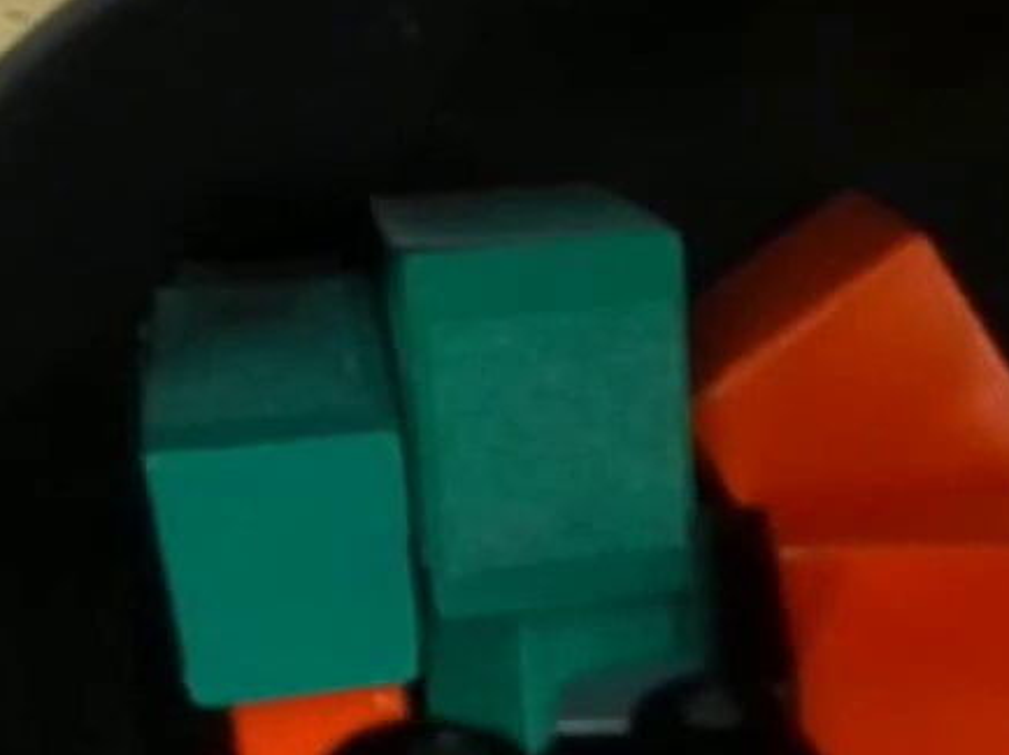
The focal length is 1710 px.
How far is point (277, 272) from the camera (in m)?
0.181
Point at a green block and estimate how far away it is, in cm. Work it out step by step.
Location: (266, 410)
Endpoints: (151, 498), (402, 466)
Span in the image = √((402 − 151)² + (498 − 466)²) = 253 px
True span ≈ 2.2 cm
Depth = focal length × true span ÷ span in the image = 1710 × 2.2 ÷ 253 = 14.9 cm
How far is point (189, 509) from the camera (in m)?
0.149
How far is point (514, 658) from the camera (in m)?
0.159
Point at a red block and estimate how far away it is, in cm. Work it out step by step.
Location: (854, 382)
Endpoints: (716, 478), (975, 318)
Span in the image = √((975 − 716)² + (478 − 318)²) = 304 px
True span ≈ 3.1 cm
Depth = focal length × true span ÷ span in the image = 1710 × 3.1 ÷ 304 = 17.4 cm
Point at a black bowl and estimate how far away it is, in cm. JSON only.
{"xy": [731, 3], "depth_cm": 17.0}
